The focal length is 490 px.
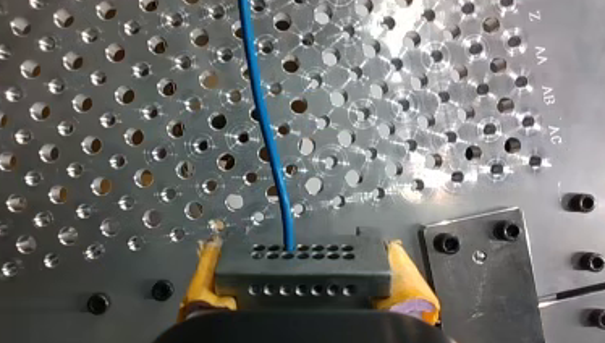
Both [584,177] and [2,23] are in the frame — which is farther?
[584,177]

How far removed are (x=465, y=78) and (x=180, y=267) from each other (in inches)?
6.60

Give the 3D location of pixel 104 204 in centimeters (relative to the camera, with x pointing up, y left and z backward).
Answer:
(-1.6, 9.5, -23.1)

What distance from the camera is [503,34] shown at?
0.246 m

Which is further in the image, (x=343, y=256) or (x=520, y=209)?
(x=520, y=209)

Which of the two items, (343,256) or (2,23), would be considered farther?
(2,23)

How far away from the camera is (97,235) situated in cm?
23.1

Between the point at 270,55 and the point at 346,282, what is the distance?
0.506ft

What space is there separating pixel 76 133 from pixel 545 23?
0.234m

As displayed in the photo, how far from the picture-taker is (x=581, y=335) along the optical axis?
248 mm

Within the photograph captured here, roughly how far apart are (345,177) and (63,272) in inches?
5.62

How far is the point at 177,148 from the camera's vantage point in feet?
0.767

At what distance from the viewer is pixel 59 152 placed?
23.1cm

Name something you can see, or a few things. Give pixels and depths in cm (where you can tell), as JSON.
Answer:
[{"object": "blue cable", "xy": [264, 123]}, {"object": "connector", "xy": [303, 266], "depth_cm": 11.0}]

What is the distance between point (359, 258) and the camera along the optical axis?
114 mm

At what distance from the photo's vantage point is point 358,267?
0.359 feet

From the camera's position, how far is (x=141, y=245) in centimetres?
23.3

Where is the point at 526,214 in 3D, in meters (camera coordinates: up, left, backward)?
(-0.022, -0.112, -0.247)
